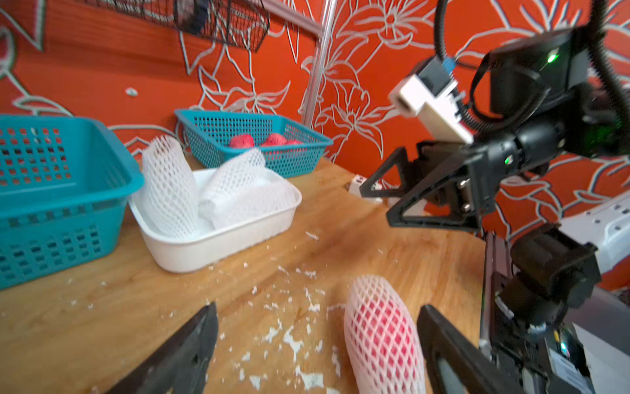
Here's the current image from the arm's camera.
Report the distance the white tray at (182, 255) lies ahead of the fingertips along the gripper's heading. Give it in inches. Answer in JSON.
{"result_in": 5.7}
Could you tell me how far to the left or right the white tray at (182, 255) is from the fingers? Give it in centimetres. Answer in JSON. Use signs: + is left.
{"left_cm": 16.6}
